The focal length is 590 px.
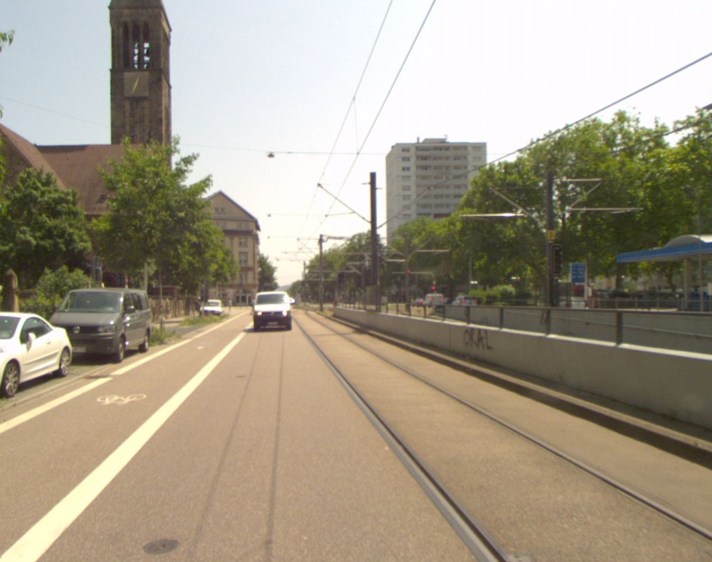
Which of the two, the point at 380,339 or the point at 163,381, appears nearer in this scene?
the point at 163,381

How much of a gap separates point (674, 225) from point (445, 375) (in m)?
61.6

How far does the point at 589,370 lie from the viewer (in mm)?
8459

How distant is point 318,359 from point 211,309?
30.3m

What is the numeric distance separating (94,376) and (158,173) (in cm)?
1175

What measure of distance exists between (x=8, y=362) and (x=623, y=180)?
6597 centimetres

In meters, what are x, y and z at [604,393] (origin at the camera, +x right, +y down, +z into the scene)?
(3.13, 1.48, 8.14)

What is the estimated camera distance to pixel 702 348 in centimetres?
1845

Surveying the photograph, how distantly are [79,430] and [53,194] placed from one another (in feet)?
135

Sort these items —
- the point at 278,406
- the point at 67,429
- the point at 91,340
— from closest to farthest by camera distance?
1. the point at 67,429
2. the point at 278,406
3. the point at 91,340

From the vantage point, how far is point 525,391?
32.0ft

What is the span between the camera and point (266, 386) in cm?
1107

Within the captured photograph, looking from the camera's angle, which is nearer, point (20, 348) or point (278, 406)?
point (278, 406)

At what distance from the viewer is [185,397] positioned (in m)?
9.96

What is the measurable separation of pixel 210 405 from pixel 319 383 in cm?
281

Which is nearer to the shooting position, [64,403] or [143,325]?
[64,403]

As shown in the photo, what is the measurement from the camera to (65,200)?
43.8m

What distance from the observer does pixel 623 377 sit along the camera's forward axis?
767 centimetres

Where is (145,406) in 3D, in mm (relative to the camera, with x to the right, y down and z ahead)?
(-3533, 2072, 9203)

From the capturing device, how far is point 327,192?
1052 inches

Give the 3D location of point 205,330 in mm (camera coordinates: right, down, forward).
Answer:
(-8259, 2689, 30271)

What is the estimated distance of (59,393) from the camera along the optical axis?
34.3 feet

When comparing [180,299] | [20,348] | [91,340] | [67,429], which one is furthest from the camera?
[180,299]
